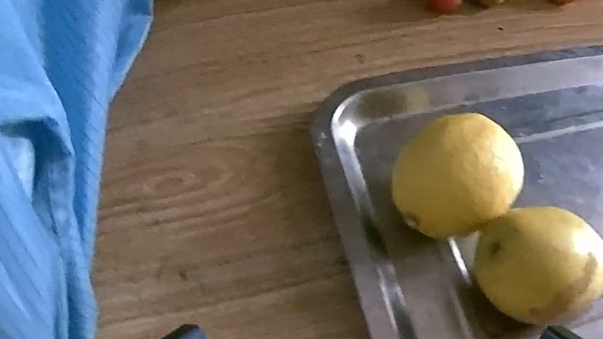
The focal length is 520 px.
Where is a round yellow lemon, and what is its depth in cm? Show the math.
Pixel: (458, 172)
Edge pixels: (398, 210), (512, 139)
Apparent span = √((512 - 398)² + (210 - 139)²) = 134 px
Real span ≈ 6.2 cm
Depth = focal length × real span / apparent span = 520 × 6.2 / 134 = 24.1 cm
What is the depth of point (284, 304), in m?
0.238
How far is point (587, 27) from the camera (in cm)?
34.6
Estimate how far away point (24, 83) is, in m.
0.166
